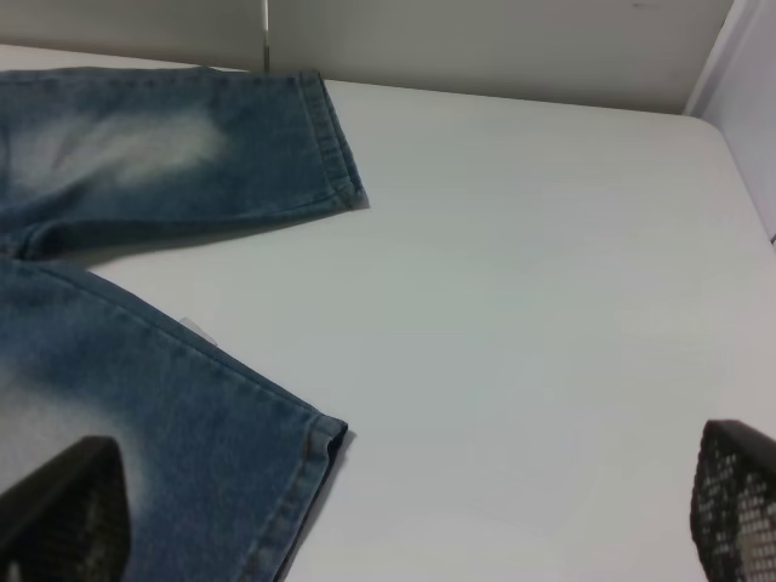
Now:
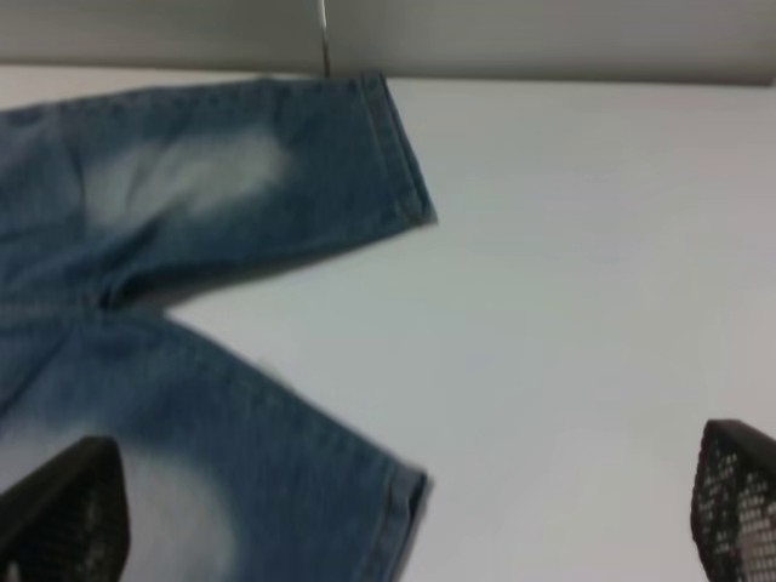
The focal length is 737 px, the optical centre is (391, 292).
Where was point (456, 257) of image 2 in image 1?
[385, 236]
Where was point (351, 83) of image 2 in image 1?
[289, 79]
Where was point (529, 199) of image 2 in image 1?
[455, 190]
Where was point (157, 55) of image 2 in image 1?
[95, 41]
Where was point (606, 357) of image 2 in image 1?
[525, 328]
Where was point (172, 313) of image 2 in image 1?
[92, 270]
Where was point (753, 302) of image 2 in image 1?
[660, 288]
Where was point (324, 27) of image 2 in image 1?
[266, 29]
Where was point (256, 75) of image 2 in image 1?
[195, 66]
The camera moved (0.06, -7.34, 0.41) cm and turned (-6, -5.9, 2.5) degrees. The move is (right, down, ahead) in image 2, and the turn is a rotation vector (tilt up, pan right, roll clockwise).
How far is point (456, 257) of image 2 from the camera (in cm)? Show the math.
Same point in image 1: (385, 236)
Lens distortion: small
Corrected for the turn = (385, 236) rotated by (6, 5.9, -2.5) degrees = (457, 156)
Parallax in y = 156 - 257 = -101 px
Pixels from centre = 156 - 292 = -136 px
Depth = (focal length * move down - pixels from centre * move ahead) / parallax = (737 * (-7.34) - (-136) * 0.41) / (-101) = (-5409.58 - (-55.76)) / (-101) = -5353.82 / (-101) = 53.0 cm
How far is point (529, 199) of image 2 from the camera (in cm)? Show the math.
Same point in image 1: (455, 190)
Lens distortion: small
Corrected for the turn = (455, 190) rotated by (6, 5.9, -2.5) degrees = (528, 103)
Parallax in y = 103 - 199 = -96 px
Pixels from centre = 103 - 292 = -189 px
Depth = (focal length * move down - pixels from centre * move ahead) / parallax = (737 * (-7.34) - (-189) * 0.41) / (-96) = (-5409.58 - (-77.49)) / (-96) = -5332.09 / (-96) = 55.5 cm
